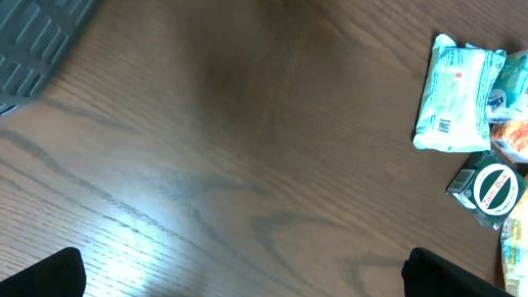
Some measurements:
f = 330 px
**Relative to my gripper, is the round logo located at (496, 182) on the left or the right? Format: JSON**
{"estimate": "right"}

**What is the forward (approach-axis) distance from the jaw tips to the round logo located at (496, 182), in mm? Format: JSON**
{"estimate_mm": 235}

